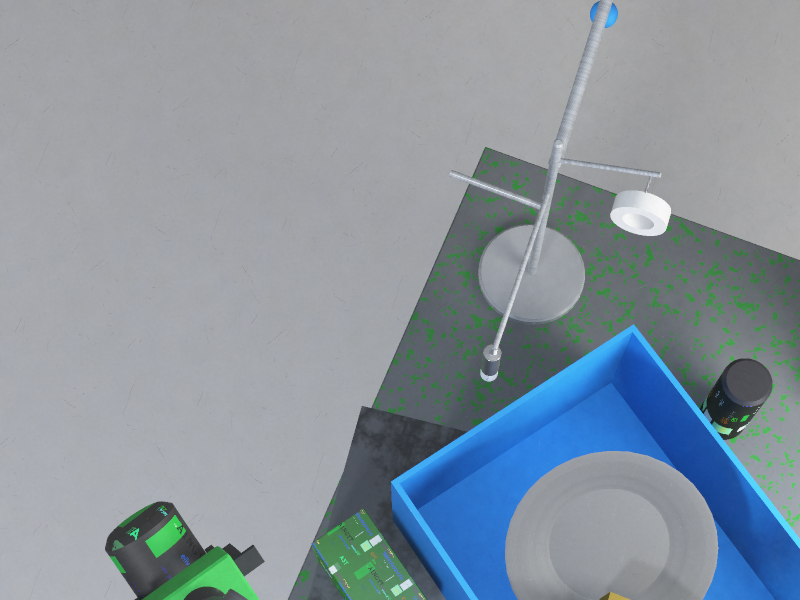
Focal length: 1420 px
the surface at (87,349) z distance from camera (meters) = 2.4
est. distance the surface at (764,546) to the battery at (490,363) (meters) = 0.3
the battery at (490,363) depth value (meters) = 1.4
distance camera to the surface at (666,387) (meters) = 1.5
